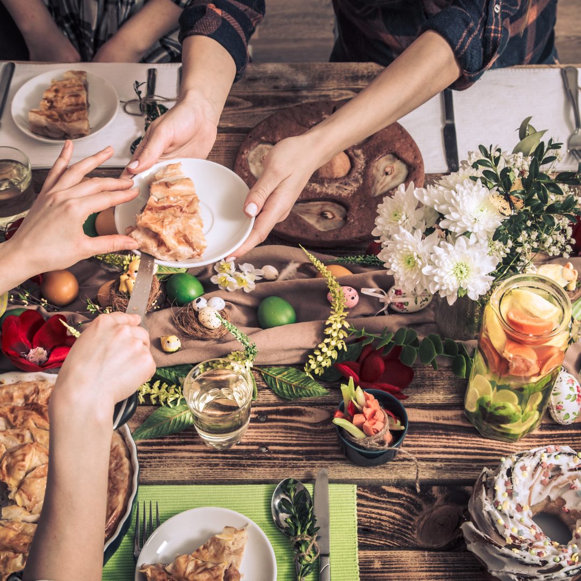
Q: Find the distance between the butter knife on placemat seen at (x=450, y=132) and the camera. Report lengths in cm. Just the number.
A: 123.2
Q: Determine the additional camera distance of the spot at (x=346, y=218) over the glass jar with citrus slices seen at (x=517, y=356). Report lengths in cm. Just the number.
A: 28.2
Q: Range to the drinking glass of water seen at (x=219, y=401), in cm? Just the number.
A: 98.0
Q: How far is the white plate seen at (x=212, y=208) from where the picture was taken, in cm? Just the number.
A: 105.3
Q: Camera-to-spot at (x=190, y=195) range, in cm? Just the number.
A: 104.1
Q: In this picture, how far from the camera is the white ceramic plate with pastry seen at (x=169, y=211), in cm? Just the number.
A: 99.7
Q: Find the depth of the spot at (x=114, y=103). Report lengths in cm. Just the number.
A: 125.5
